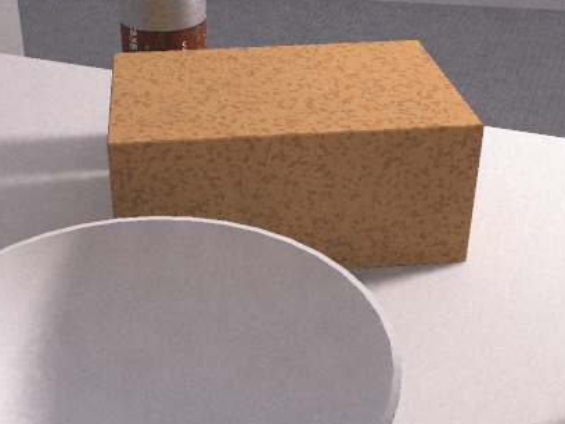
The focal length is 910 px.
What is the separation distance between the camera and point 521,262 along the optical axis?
506 mm

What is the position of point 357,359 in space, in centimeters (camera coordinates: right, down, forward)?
(2.9, 5.7, 35.8)

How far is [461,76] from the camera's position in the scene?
9.282 ft

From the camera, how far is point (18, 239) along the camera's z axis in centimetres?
51.9

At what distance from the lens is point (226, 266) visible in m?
0.405

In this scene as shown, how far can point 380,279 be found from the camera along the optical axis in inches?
19.29

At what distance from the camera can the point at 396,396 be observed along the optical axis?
30.5cm

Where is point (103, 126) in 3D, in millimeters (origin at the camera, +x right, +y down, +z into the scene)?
(-130, -62, 652)

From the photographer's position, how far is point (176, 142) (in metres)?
0.445

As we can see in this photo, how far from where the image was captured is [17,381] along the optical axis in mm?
378

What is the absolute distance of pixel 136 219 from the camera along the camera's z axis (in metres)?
0.401
